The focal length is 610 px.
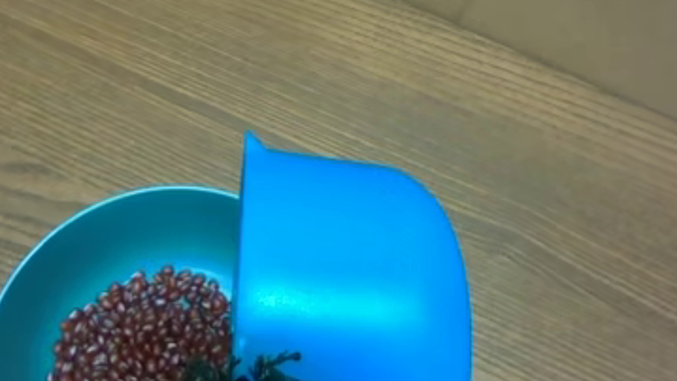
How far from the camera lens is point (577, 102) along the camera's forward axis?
497 millimetres

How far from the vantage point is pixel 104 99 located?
1.313 ft

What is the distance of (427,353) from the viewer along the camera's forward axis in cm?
10.6

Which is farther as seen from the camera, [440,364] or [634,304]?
[634,304]

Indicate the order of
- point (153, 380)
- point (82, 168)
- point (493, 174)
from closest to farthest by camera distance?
point (153, 380), point (82, 168), point (493, 174)

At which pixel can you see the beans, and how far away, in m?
(123,374), 0.288 m

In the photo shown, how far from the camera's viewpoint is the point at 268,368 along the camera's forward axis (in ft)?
0.29

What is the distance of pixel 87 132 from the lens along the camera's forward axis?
387 mm

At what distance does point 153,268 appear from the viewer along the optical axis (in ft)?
1.05

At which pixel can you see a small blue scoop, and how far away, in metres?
[353, 298], 0.105 metres

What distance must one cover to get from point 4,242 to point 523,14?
1.303 ft

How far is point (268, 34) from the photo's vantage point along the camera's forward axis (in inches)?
17.84

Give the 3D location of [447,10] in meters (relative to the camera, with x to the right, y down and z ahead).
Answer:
(0.084, -0.142, 0.493)

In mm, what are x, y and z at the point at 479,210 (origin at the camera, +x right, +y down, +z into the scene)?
(95, 13, 439)

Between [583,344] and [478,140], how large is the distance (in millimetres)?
151

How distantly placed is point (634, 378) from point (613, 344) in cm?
2.3

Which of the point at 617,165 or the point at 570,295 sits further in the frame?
the point at 617,165

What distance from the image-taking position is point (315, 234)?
4.31 inches

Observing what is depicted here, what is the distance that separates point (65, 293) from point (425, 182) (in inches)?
9.84
